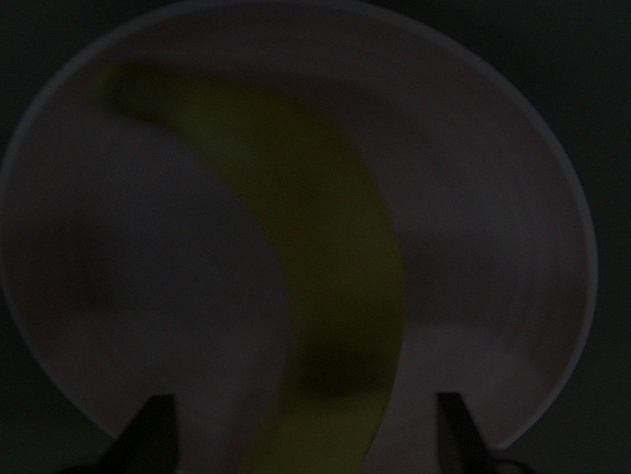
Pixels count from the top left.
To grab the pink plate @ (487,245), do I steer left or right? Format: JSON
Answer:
{"value": "right"}
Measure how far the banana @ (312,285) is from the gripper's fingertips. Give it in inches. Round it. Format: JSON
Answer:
{"value_in": 2}
